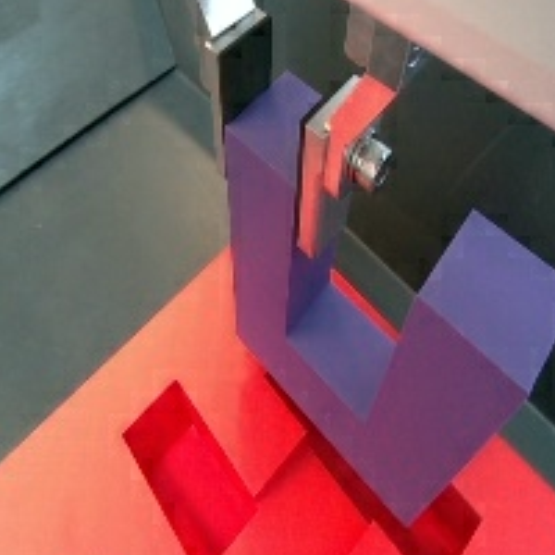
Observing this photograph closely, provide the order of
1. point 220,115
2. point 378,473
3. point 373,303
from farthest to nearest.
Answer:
point 373,303, point 378,473, point 220,115

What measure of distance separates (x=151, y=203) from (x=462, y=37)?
314mm

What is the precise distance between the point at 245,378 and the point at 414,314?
0.12 metres

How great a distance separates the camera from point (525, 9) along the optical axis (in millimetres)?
63

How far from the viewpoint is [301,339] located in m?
0.18

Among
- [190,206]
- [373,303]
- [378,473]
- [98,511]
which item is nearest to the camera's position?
[378,473]

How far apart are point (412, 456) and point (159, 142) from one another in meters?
0.31

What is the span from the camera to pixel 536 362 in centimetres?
10.6

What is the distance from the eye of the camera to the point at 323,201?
12.6 centimetres

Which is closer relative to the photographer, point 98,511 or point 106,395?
point 98,511

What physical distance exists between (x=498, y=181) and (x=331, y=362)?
13.9 cm

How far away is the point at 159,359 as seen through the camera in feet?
0.75

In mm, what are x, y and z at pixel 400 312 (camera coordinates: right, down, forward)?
(83, 18, 298)

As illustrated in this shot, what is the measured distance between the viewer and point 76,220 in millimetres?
348

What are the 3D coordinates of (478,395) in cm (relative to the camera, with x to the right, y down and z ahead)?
(5.2, 2.3, 11.3)

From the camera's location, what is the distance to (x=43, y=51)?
0.38 meters

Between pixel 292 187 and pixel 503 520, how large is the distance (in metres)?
0.15

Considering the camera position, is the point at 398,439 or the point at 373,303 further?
the point at 373,303

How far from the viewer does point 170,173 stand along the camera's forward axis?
369mm

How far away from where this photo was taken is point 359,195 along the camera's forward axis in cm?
31.8

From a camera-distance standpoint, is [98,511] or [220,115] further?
[98,511]

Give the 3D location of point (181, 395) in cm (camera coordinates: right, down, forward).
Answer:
(-5.2, 4.8, 23.3)

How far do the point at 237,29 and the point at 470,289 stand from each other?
86 mm
